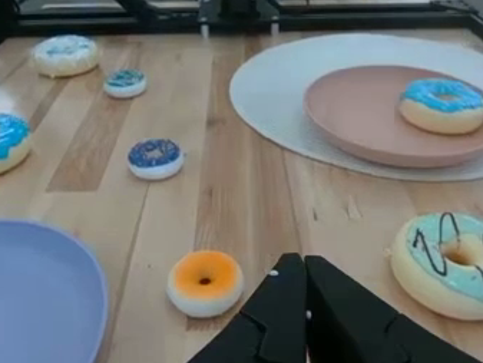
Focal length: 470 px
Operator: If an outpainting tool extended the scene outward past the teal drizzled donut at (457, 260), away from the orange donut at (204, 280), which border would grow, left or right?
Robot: right
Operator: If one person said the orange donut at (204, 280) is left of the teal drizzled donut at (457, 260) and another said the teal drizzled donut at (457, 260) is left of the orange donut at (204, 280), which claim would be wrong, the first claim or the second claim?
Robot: the second claim
